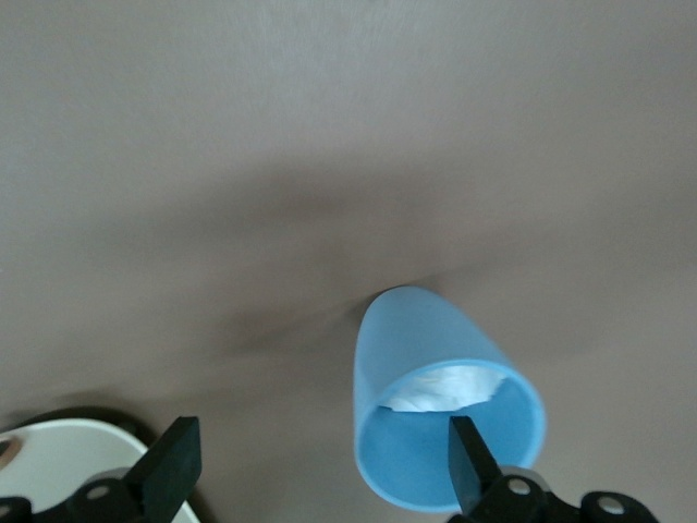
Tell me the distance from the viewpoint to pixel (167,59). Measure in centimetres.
20.9

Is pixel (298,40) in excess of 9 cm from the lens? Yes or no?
yes

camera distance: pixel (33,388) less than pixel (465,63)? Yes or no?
no

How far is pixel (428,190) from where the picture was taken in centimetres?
24.1

